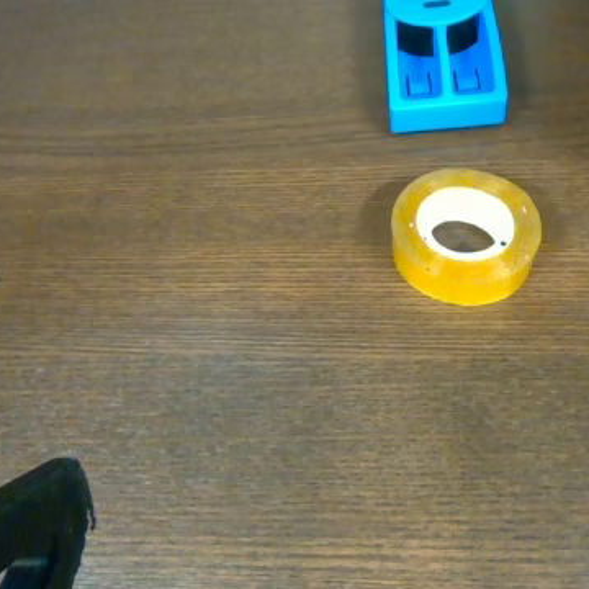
Could you estimate how far the yellow tape roll seen at <467, 238> is from the fingertips of the gripper? Reply in plain English.

Approximately 14.6 centimetres.

